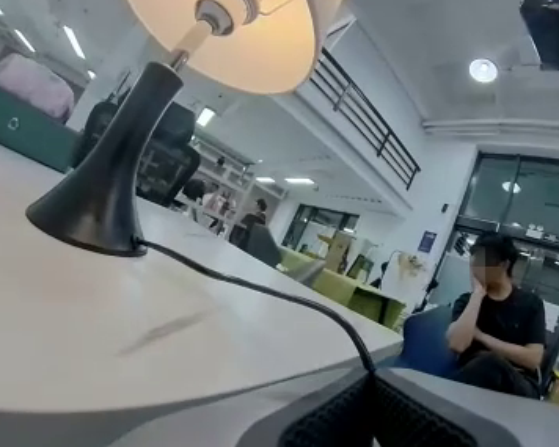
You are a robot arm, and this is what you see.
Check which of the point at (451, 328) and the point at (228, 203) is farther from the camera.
The point at (228, 203).
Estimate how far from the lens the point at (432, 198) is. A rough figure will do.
423 cm.
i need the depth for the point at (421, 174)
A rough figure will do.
466 cm.
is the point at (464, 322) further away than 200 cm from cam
Nope.
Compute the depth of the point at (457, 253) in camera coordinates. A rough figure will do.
358 cm.
